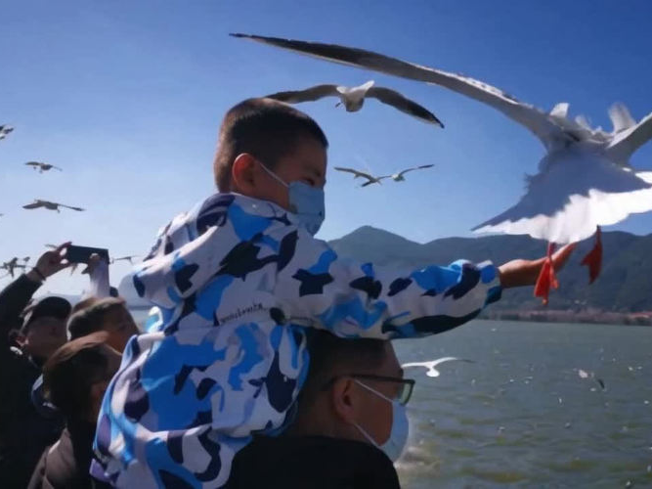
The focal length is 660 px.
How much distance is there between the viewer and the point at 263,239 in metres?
1.95

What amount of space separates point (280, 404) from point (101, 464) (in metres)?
0.65

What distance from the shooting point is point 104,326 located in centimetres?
354

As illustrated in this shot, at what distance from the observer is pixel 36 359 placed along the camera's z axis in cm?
456

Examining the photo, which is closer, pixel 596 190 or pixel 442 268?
pixel 596 190

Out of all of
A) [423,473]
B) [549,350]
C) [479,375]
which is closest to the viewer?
[423,473]

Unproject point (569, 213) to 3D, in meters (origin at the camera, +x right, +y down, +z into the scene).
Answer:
(0.56, -0.07, 1.50)

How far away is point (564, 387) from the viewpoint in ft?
119

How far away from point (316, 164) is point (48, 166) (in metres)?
13.9

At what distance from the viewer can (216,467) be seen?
5.69 ft

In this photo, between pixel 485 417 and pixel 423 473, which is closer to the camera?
pixel 423 473

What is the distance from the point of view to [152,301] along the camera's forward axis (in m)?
2.08

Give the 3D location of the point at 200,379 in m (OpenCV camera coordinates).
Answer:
(-0.34, 0.37, 1.79)

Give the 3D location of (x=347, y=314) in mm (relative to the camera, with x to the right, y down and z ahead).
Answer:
(61, 196, 1852)

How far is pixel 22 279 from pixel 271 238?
293 cm

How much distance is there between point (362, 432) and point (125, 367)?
0.77 metres

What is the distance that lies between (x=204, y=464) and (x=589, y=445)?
2254 cm

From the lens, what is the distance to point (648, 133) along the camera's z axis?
1649 millimetres

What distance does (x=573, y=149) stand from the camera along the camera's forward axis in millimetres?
1723

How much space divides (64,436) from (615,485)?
17.4 metres

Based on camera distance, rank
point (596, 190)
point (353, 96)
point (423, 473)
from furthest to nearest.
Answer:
1. point (423, 473)
2. point (353, 96)
3. point (596, 190)

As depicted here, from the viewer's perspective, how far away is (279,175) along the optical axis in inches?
82.7

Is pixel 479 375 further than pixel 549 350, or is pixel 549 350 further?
pixel 549 350
